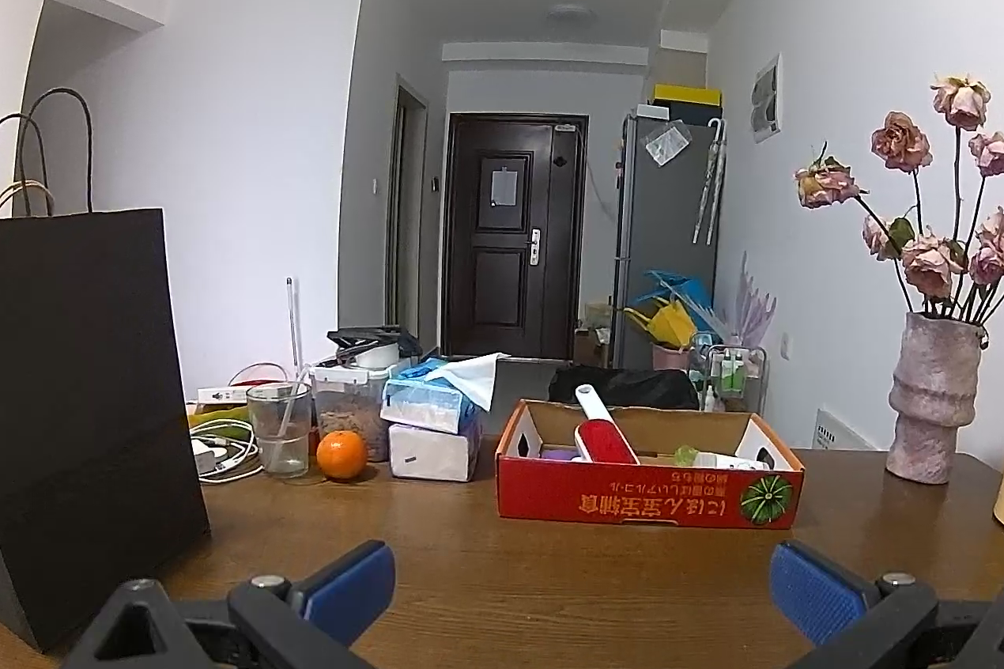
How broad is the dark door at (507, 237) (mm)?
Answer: 1123
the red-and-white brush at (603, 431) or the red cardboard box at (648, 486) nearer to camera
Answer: red cardboard box
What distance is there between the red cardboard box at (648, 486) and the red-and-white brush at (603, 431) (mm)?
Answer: 131
